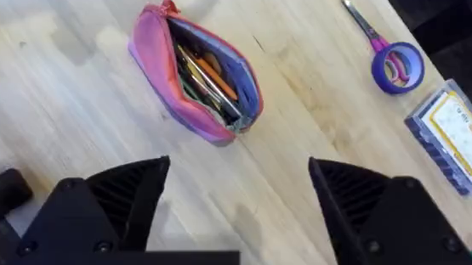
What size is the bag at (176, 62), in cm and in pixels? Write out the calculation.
Real size: about 21.8 cm
Edges: (134, 30), (254, 120)
Size in the image = sqrt((254 - 134)^2 + (120 - 30)^2) = 150 px
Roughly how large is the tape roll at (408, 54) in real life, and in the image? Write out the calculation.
Real size: about 10.1 cm
Edges: (375, 79), (421, 56)
Size in the image = sqrt((421 - 375)^2 + (79 - 56)^2) = 51 px
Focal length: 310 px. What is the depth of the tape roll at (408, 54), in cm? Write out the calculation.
Depth = focal length * real size / size in the image = 310 * 10.1 / 51 = 61.4 cm
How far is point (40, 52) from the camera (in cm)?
44.0
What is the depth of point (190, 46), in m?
0.46
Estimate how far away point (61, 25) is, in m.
0.46
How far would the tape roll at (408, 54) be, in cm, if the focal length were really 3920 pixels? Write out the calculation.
Depth = focal length * real size / size in the image = 3920 * 10.1 / 51 = 776.3 cm
